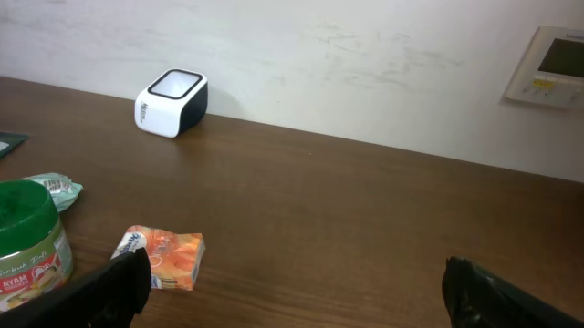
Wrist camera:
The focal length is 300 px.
Operator: When the gripper slides sideways to push the packet @ [175, 251], which side of the gripper trails, right or left, from the camera's view?
Robot: right
Operator: If image x increased to the left instead, would the x of the packet @ [175, 251] minus the x of the green jar be positive or negative?
Robot: negative
